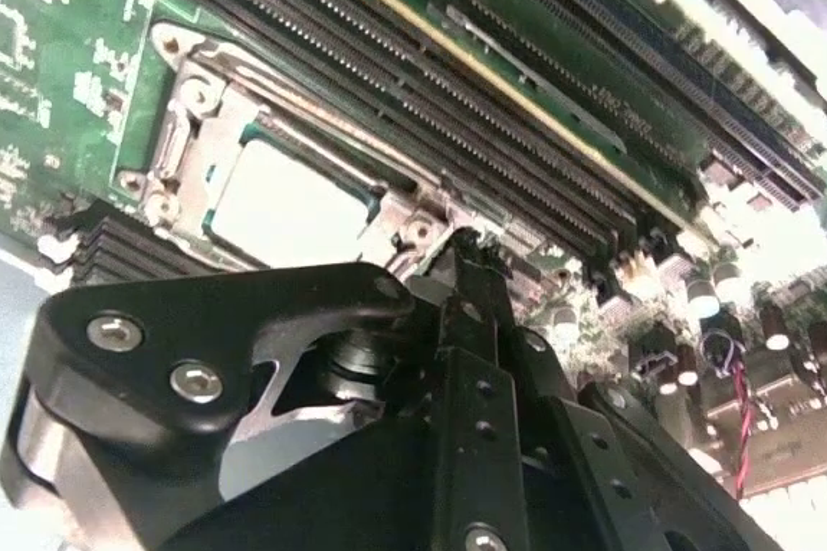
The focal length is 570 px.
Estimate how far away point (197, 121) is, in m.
0.156
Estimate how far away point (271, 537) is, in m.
0.060
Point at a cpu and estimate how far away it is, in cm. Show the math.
Pixel: (289, 207)
Edge pixels: (228, 181), (352, 254)
Apparent size = sqrt((352 - 228)**2 + (254 - 181)**2) = 144 px
Physical size ~ 4.1 cm
Distance from the camera = focal length * physical size / apparent size = 570 * 4.1 / 144 = 16.2 cm
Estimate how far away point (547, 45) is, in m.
0.128
